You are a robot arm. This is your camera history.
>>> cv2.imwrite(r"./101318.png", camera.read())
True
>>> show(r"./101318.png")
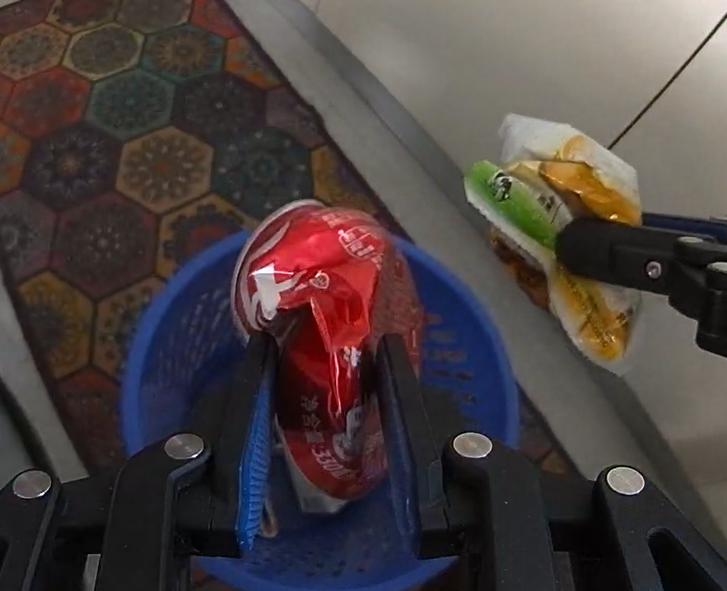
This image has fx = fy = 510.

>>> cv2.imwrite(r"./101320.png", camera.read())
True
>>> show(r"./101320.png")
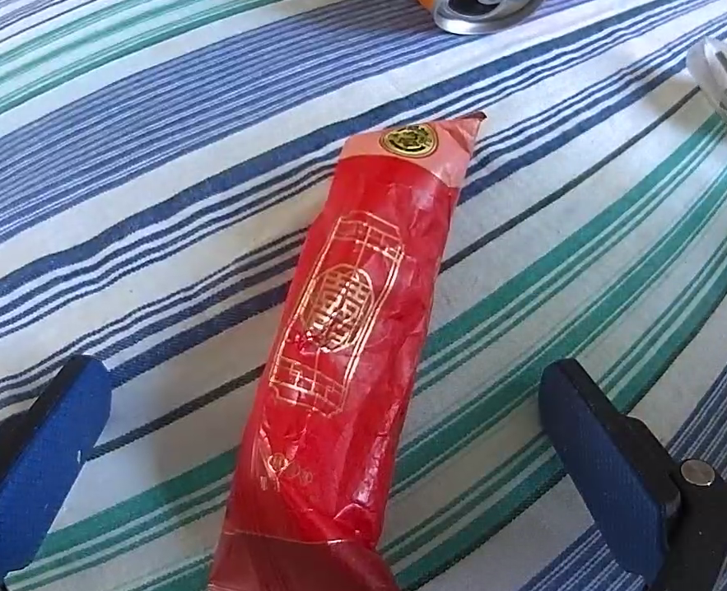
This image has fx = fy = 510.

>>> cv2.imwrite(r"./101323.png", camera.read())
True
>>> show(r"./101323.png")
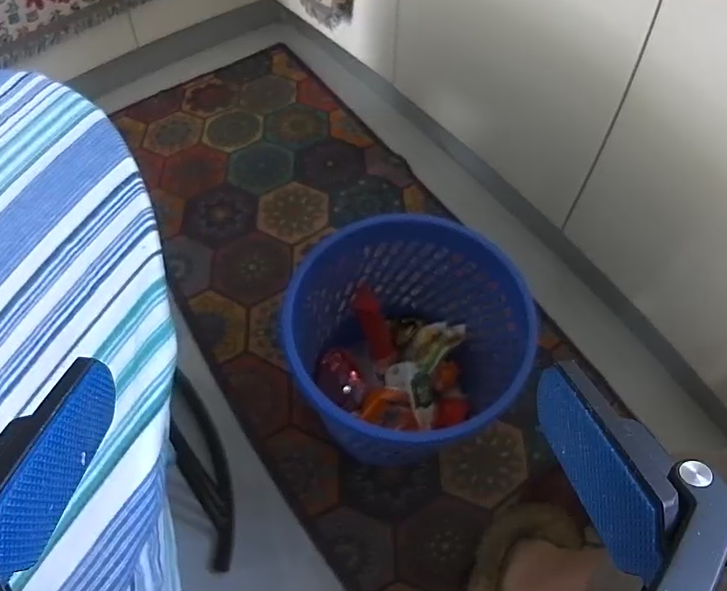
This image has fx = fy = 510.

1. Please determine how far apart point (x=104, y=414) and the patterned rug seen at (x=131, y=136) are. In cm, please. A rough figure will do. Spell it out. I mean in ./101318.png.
Thirty-seven centimetres
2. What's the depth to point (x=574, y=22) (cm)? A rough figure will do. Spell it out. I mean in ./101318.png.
Thirty-eight centimetres
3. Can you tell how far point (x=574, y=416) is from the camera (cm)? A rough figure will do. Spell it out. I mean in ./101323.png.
Ten centimetres
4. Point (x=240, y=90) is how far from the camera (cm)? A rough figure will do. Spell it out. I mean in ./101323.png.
One hundred two centimetres
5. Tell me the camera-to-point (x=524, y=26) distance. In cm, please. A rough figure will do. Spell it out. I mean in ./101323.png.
Fifty-three centimetres
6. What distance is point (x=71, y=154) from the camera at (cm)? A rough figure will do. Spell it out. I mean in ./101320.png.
Fourteen centimetres
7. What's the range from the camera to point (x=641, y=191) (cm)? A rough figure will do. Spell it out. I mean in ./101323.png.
Fifty-three centimetres
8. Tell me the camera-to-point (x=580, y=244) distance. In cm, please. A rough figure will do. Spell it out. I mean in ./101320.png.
Fourteen centimetres
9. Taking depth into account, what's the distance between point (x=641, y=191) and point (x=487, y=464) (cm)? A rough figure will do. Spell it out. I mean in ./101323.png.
Thirty-nine centimetres
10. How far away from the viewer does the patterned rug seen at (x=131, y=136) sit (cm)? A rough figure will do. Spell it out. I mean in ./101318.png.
Sixty-one centimetres
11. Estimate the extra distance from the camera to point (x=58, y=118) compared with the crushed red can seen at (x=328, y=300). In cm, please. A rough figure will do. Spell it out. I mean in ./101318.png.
Forty-seven centimetres
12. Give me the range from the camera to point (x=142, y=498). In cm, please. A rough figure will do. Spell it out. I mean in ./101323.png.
Twenty-one centimetres
